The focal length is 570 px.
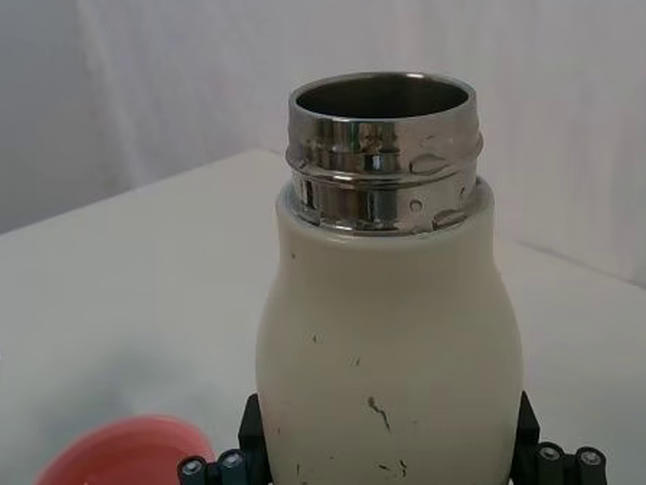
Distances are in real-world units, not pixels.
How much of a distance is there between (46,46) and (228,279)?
0.629 m

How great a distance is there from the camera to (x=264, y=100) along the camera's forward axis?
690 millimetres

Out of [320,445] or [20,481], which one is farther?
[20,481]

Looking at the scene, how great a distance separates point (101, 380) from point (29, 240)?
0.836ft

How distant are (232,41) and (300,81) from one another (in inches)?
4.71

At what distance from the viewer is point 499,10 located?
0.429m

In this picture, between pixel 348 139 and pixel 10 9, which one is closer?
pixel 348 139

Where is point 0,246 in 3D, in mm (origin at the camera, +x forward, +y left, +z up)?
(573, 312, -3)

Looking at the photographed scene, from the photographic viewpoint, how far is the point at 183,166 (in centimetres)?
90.0

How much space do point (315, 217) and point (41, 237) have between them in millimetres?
542

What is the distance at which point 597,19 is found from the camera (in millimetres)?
379

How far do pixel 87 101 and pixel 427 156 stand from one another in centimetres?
97.9

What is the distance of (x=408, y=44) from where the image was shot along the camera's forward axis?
502mm

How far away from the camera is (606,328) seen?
1.318ft

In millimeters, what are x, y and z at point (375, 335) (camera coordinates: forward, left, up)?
(119, -11, -19)

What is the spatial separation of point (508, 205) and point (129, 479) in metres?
0.380

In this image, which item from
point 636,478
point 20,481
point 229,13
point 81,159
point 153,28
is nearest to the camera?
point 636,478

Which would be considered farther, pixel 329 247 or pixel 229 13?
pixel 229 13

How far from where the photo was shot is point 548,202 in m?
0.471

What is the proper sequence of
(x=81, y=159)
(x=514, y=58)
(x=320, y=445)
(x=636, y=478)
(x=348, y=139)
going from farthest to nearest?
1. (x=81, y=159)
2. (x=514, y=58)
3. (x=636, y=478)
4. (x=320, y=445)
5. (x=348, y=139)

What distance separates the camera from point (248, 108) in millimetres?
721

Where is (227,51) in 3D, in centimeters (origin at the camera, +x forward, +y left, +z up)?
(70.4, 11.8, 23.7)

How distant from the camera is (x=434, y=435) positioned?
125mm
